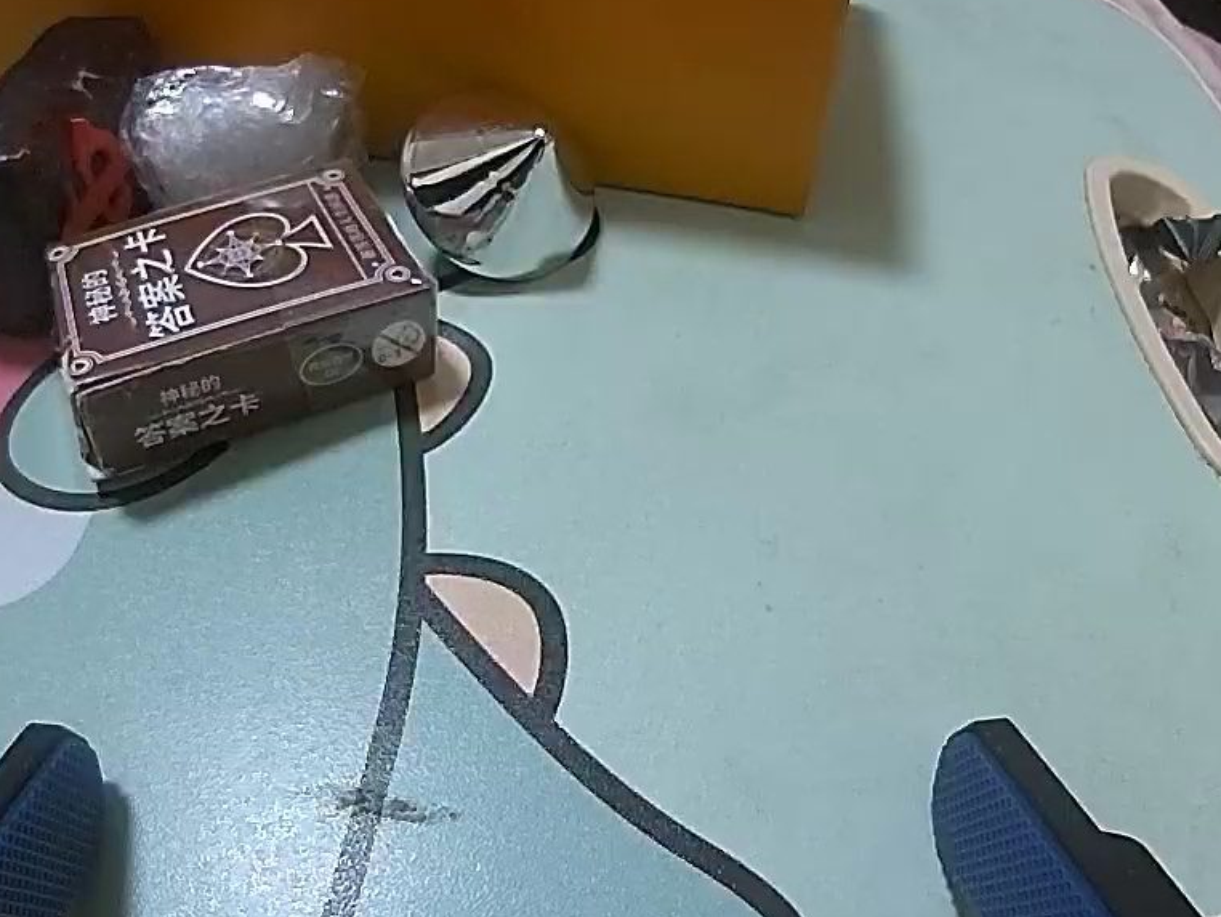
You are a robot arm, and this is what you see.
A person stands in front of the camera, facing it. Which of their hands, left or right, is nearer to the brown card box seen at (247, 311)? right
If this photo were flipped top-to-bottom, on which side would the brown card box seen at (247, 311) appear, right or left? left
